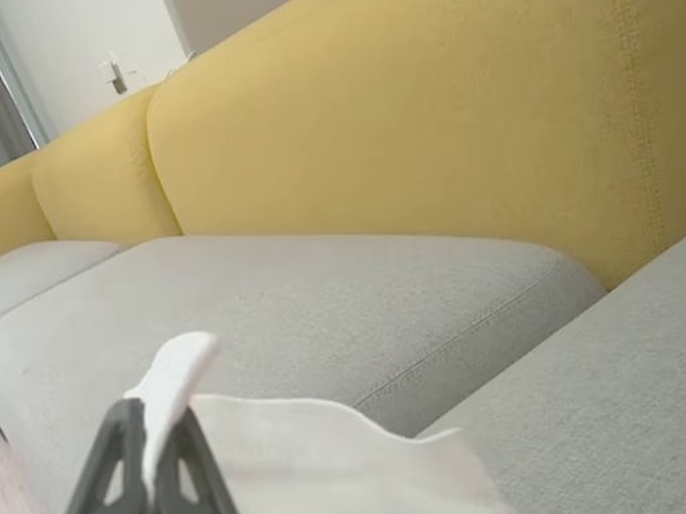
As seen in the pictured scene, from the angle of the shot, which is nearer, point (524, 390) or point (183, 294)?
point (524, 390)

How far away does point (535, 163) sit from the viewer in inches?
30.88

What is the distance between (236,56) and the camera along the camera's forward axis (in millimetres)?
1184

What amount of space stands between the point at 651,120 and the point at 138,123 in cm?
114.6

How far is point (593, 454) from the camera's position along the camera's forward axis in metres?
0.357

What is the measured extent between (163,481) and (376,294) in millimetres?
621

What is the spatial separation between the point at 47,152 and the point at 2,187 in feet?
1.014

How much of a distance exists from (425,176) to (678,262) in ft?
1.228

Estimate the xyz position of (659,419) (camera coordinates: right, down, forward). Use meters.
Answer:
(0.154, 0.083, 0.370)

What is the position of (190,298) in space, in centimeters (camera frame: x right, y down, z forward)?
(-20.0, 5.2, 87.2)

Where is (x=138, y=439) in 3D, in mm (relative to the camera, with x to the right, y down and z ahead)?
(-27, 25, 85)

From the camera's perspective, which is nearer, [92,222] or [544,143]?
[544,143]

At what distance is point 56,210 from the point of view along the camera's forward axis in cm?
226.5

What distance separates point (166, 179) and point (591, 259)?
1.003 metres

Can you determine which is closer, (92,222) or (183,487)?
(183,487)

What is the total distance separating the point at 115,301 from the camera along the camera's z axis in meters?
1.003

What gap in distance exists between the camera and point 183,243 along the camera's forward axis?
1318 millimetres

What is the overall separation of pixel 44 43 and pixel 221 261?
6.502 feet

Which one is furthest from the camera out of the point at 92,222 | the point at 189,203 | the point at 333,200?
the point at 92,222

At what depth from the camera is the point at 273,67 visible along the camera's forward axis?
106.6cm

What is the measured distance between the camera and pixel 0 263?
80.58 inches

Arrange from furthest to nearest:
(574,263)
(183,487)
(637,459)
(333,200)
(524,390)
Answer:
(333,200)
(574,263)
(524,390)
(637,459)
(183,487)

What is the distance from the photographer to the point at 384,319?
652 mm
